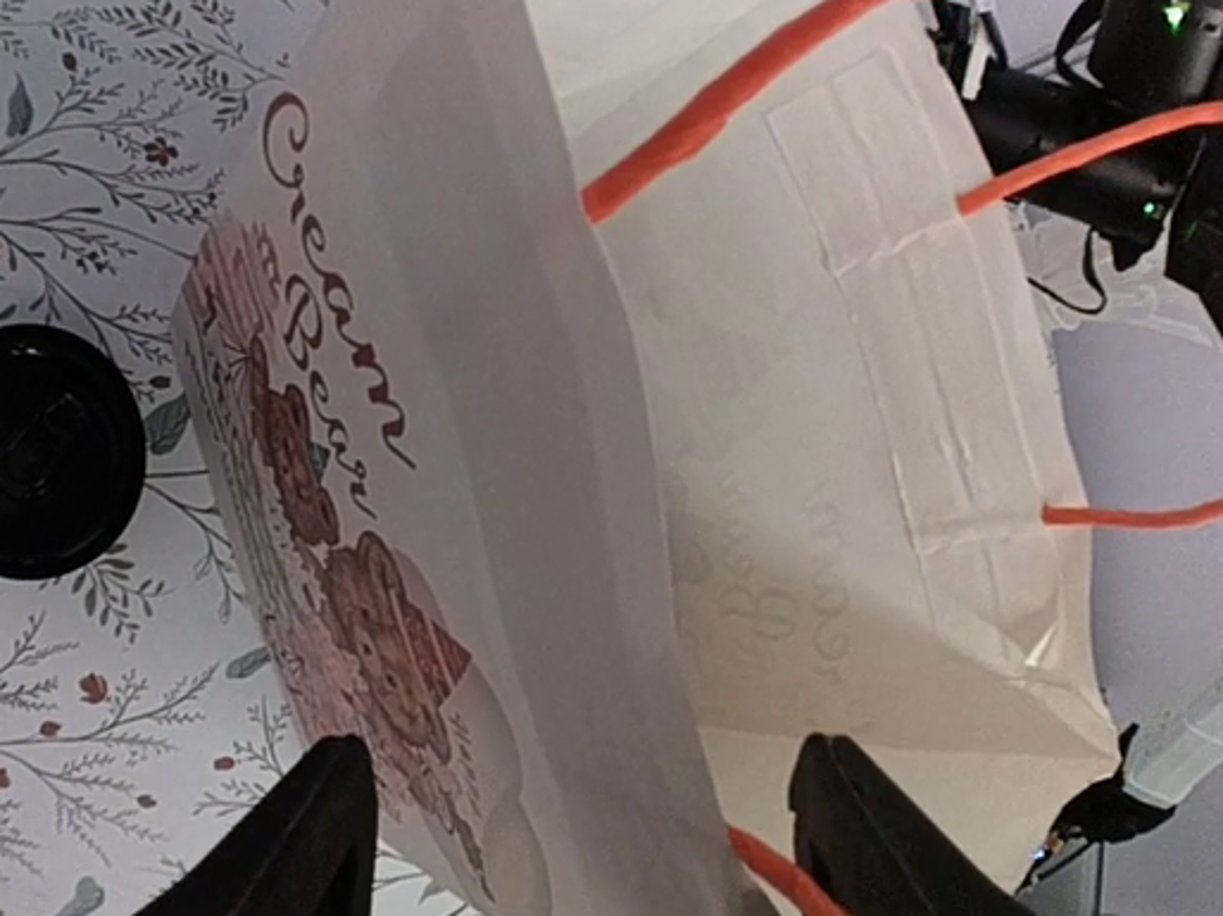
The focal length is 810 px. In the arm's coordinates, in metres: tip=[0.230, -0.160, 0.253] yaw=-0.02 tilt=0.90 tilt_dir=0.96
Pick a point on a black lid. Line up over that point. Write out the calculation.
Black lid: pixel (27, 460)
Spot straight below the gripper: (225, 631)
Error right in the picture ~ -0.085 m
Error up in the picture ~ 0.057 m
Picture right, in the arm's axes = (cos(yaw), sin(yaw)) = (cos(-0.02), sin(-0.02)) = (1.000, -0.020)
Picture up, in the arm's axes = (-sin(yaw), cos(yaw)) = (0.020, 1.000)
Move = error right * picture right + error up * picture up = -0.085 * (1.000, -0.020) + 0.057 * (0.020, 1.000) = (-0.084, 0.059) m
Goal = tip + move = (0.230, -0.160) + (-0.084, 0.059) = (0.146, -0.101) m
Length of the move = sqrt((-0.084)**2 + 0.059**2) = 0.103 m
Already lined up (within 0.02 m)? 0.103 >= 0.02, so no
